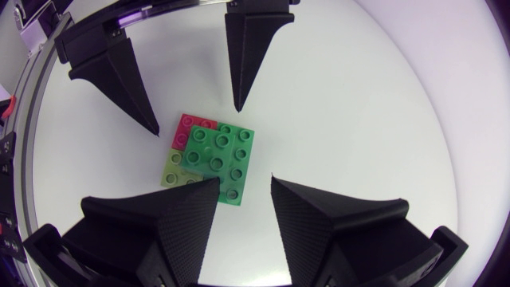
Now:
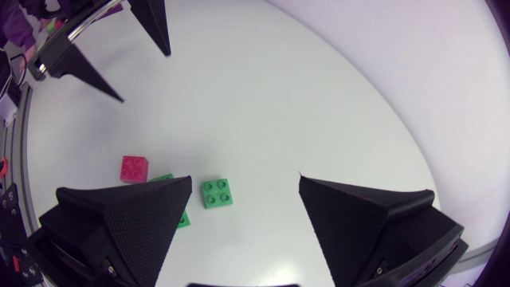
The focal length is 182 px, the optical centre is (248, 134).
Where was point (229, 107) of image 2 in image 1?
[335, 118]
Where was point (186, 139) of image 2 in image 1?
[279, 147]
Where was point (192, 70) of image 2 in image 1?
[294, 53]
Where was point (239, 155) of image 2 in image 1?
[337, 186]
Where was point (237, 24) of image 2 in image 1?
[338, 19]
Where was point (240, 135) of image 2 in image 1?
[342, 159]
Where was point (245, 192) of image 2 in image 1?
hidden
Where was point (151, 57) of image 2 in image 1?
hidden
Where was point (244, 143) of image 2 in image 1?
[344, 171]
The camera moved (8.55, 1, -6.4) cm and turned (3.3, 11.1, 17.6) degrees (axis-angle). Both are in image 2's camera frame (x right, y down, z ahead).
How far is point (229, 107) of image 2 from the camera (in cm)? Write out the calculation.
Match in image 1: (335, 118)
Lens distortion: too large to triangulate
Depth ≈ 28.3 cm
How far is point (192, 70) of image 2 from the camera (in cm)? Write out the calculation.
Match in image 1: (294, 53)
Lens distortion: too large to triangulate
Depth ≈ 30.4 cm
